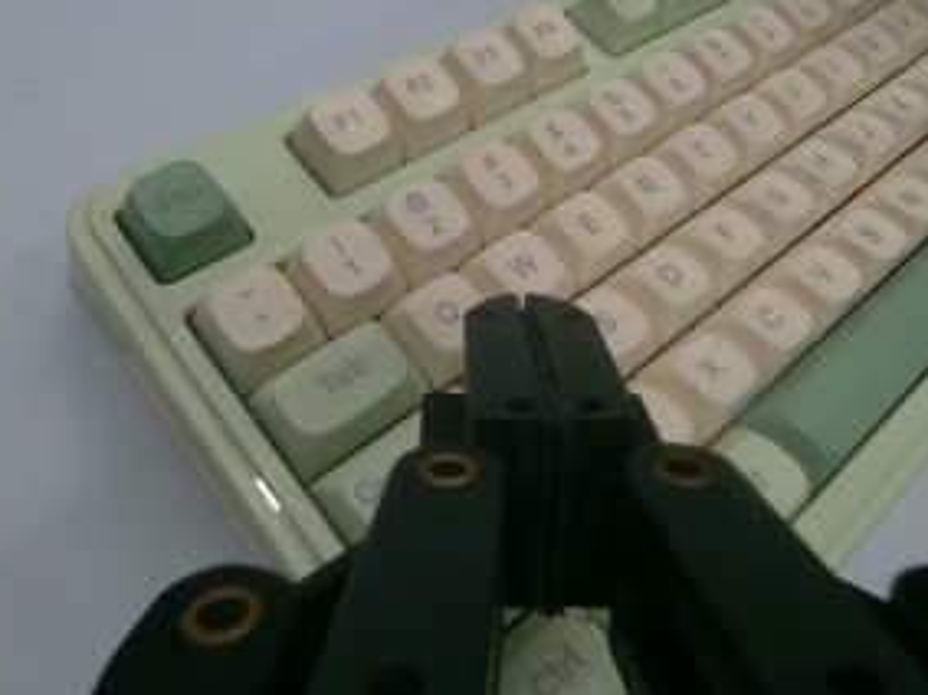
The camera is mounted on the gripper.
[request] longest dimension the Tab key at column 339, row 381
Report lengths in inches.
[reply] 1.0
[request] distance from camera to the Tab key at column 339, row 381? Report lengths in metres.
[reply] 0.121
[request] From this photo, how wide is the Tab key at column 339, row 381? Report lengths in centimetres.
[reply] 1.6
